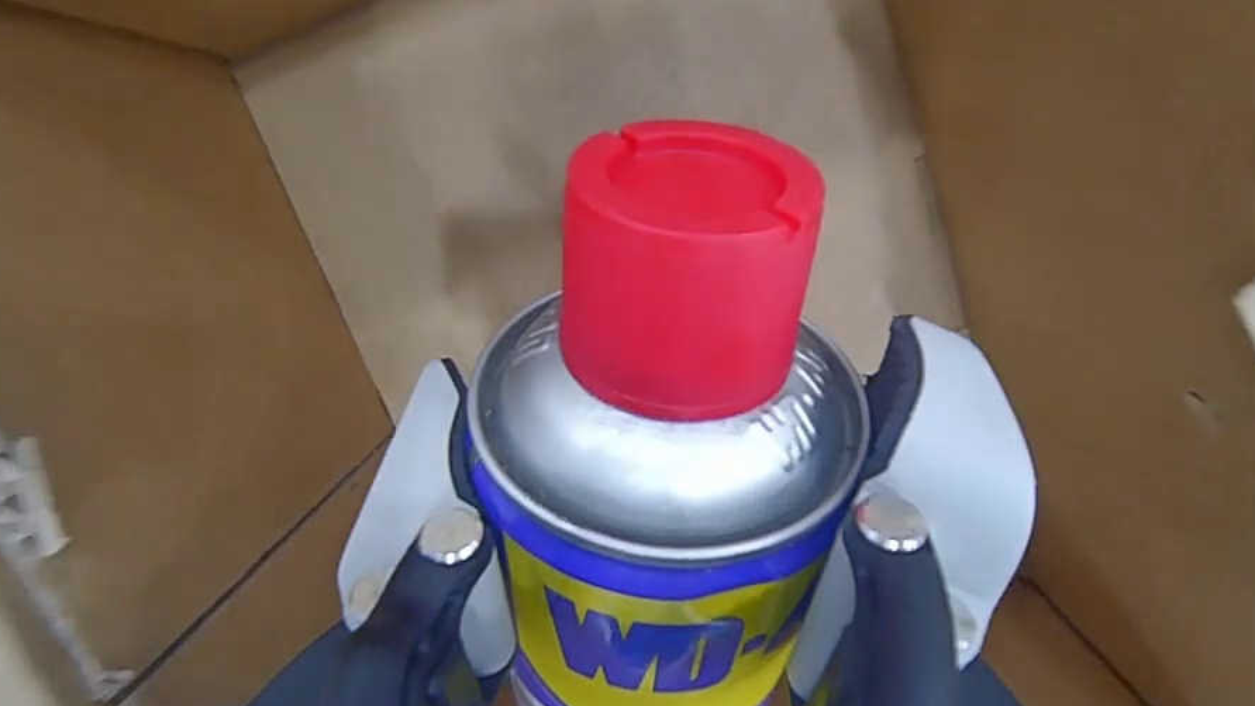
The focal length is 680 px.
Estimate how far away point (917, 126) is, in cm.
23.0
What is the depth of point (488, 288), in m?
0.249
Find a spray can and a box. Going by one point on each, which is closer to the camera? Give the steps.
Spray can: at (669, 441), depth ~ 8.5 cm
Box: at (199, 13), depth ~ 19.4 cm
Comparison: 8.5 < 19.4
Closer: spray can
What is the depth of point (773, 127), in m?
0.231
